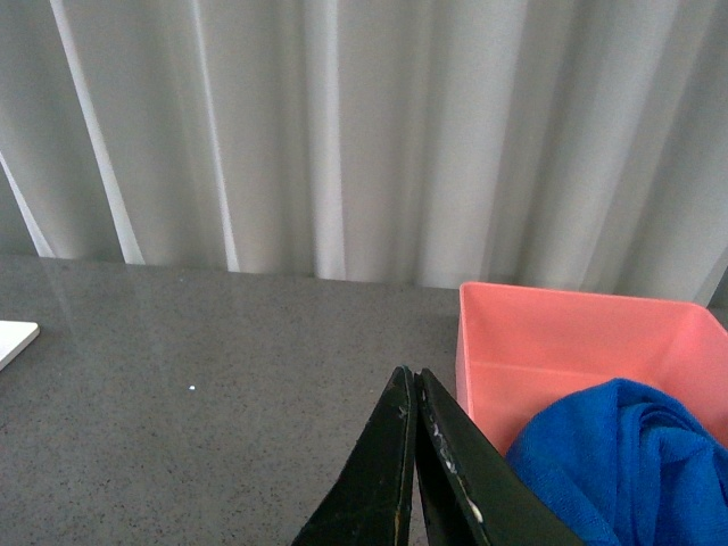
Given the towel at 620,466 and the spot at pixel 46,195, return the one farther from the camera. the spot at pixel 46,195
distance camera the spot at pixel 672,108 52.2 cm
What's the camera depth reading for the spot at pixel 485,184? 57.6 cm
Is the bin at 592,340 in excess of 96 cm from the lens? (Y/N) N
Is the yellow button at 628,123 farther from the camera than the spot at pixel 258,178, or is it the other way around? yellow button not visible
